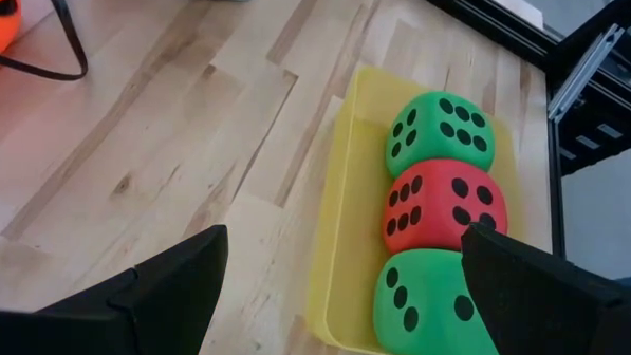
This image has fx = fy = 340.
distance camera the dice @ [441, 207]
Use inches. Somewhere near 10.7 in.
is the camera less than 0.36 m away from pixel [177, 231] yep
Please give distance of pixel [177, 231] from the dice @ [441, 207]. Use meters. Estimated: 0.213 m.
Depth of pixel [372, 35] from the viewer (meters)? Maybe 0.466 m.
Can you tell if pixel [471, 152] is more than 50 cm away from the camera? nope
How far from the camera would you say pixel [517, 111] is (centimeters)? Approximately 50.9 cm.
